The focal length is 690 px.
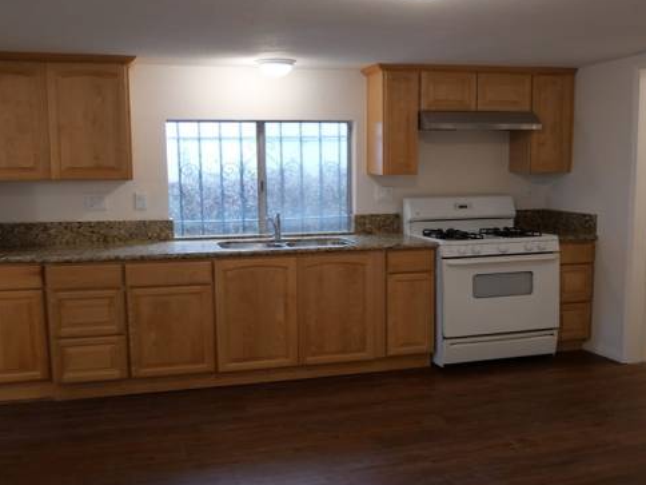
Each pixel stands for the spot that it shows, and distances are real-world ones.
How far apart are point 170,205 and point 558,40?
2759 millimetres

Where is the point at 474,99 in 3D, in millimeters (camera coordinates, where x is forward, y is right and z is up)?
(4866, 1083, 1021)

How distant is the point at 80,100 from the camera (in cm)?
439

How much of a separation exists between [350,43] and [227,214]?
165cm

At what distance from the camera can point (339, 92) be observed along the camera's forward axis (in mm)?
5026

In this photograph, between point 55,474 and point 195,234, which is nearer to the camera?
point 55,474

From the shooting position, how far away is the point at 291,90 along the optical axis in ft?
16.2

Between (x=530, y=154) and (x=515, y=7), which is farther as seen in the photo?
(x=530, y=154)

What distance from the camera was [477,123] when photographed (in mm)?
4776

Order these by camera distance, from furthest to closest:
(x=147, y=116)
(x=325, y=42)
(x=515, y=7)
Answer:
(x=147, y=116)
(x=325, y=42)
(x=515, y=7)

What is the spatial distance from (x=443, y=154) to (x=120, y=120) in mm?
2316

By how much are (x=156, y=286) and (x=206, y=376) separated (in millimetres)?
649

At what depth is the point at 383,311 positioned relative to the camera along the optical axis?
455 cm

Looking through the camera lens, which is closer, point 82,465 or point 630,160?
point 82,465

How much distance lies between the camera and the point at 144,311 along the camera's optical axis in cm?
423

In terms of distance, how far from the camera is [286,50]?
4.14 m

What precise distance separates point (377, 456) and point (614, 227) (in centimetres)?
250

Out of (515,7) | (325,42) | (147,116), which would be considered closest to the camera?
(515,7)

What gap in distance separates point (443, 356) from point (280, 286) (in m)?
1.19

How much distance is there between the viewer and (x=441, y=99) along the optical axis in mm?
4824

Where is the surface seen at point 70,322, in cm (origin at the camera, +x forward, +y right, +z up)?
(416, -146, -47)

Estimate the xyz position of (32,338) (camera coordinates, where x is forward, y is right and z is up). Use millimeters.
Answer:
(4155, -1667, -555)

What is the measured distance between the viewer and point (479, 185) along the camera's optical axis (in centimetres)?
533
